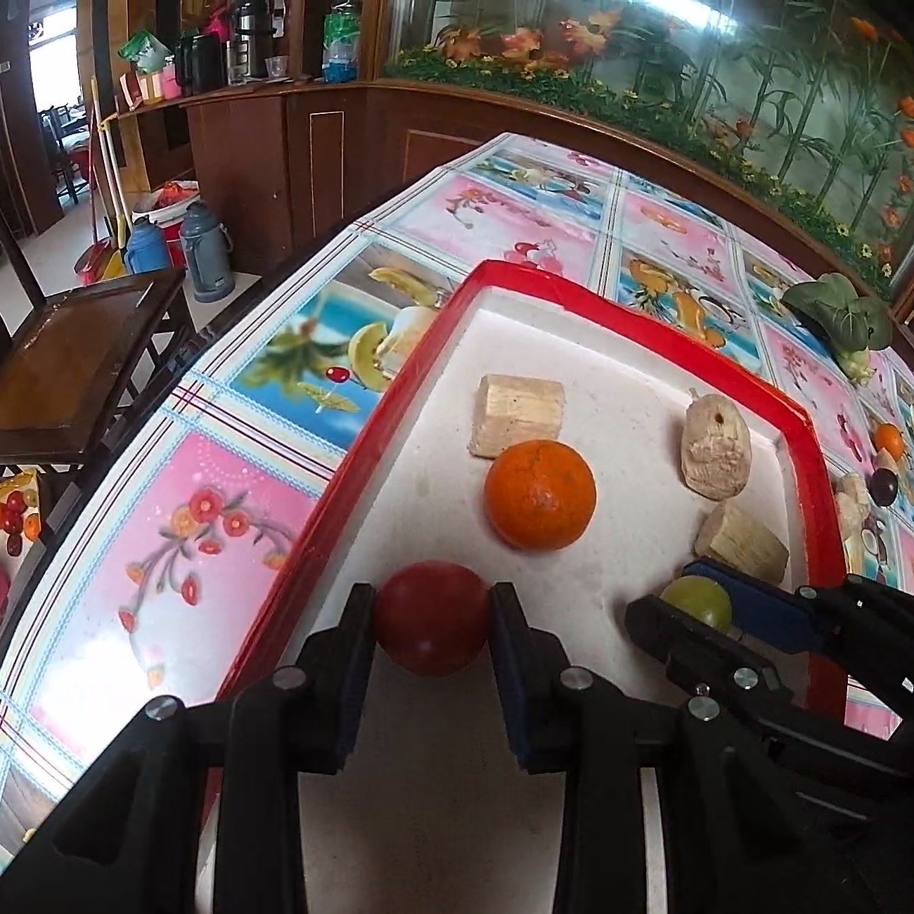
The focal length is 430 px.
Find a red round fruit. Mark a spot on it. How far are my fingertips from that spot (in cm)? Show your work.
Where the fingertips would meet: pixel (429, 596), depth ≈ 13.1 cm
Red round fruit: pixel (434, 607), depth ≈ 10.1 cm
Forward = object depth − fingertip depth = 10.1 − 13.1 = -3.0 cm
Right of the fingertips ≈ 0.1 cm
Down from the fingertips ≈ -0.5 cm
Distance = √(forward² + right² + down²) = √((-3.0)² + 0.1² + (-0.5)²) = 3.0 cm
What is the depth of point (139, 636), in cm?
10.6
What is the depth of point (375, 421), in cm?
12.8
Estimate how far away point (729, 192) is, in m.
0.713
